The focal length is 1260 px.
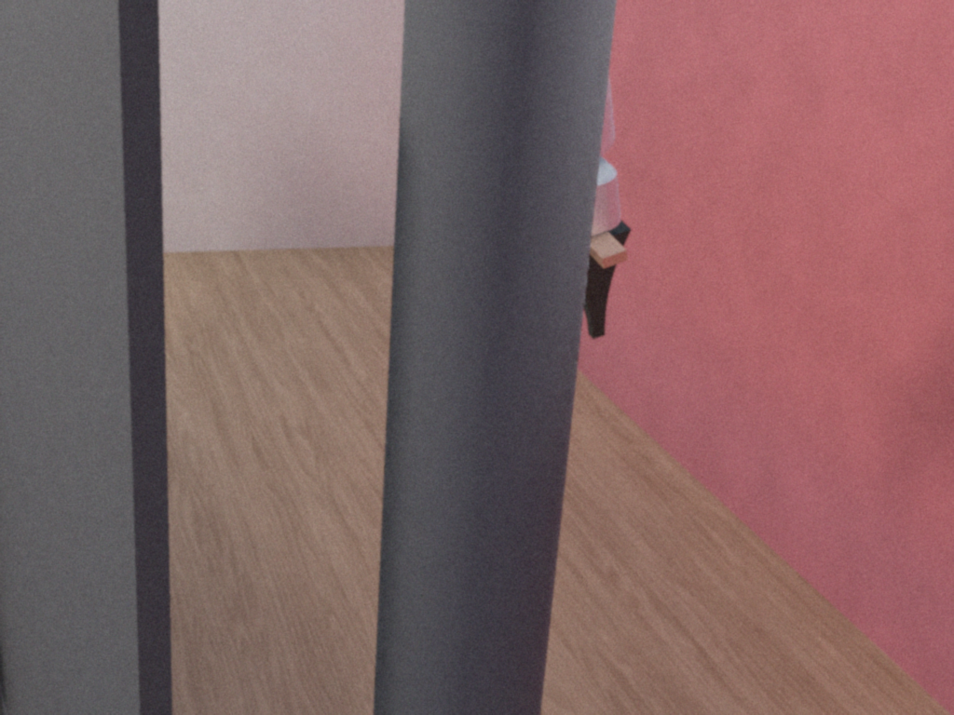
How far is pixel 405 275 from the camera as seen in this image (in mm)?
274

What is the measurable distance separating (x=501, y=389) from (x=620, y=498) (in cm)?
75.9

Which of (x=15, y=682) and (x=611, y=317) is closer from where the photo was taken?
(x=15, y=682)

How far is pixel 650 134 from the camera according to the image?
1330mm

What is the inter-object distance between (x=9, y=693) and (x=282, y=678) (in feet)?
0.721

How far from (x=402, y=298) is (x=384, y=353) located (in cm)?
100.4

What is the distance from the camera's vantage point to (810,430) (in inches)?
42.88

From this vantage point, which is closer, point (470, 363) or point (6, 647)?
point (470, 363)

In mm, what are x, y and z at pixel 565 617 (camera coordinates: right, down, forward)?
(59, 175, 847)

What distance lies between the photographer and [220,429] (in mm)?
1083

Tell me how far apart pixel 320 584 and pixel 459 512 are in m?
0.602

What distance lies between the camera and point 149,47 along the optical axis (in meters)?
0.254

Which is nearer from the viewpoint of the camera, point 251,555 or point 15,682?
point 15,682

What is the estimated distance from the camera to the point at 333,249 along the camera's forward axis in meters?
1.599

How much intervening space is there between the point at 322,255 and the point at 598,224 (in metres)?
1.048

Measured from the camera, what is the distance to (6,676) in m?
0.571

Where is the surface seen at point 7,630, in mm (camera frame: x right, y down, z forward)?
(-203, 118, 547)

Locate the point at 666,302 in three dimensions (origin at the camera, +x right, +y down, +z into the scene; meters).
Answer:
(0.198, -0.058, 1.319)

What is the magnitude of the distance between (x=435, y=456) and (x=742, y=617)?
63.2 centimetres

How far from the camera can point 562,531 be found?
95.9cm

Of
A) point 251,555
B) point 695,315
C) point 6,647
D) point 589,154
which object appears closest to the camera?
point 589,154

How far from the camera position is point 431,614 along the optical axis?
0.296 metres

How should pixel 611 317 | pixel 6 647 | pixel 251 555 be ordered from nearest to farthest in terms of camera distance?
1. pixel 6 647
2. pixel 251 555
3. pixel 611 317
